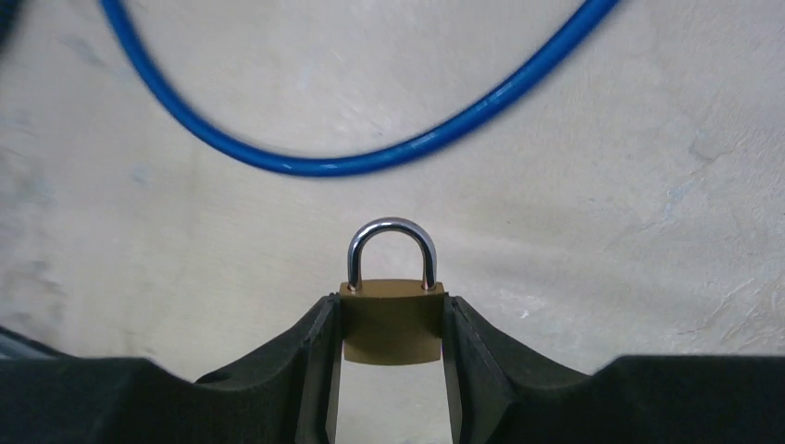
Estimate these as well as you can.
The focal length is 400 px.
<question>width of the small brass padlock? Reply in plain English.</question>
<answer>Probably around 1.4 in.</answer>
